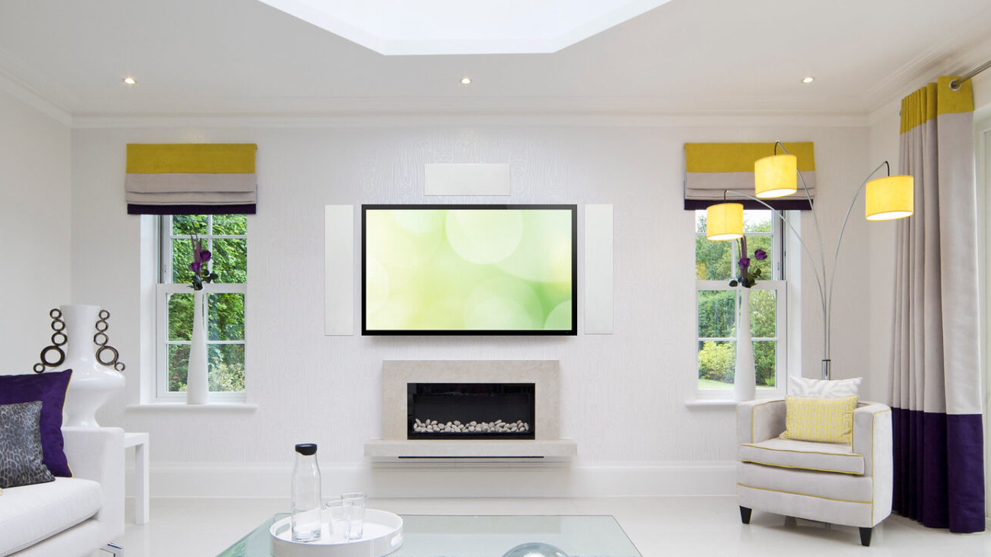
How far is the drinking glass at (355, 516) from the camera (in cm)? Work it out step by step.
Edges: (353, 492), (357, 539)
Physical span ≈ 14.8 cm
Apparent span = √((357 - 353)² + (539 - 492)²) = 47 px
Focal length ≈ 730 px
Distance from the camera = focal length × physical span / apparent span = 730 × 14.8 / 47 = 229.9 cm
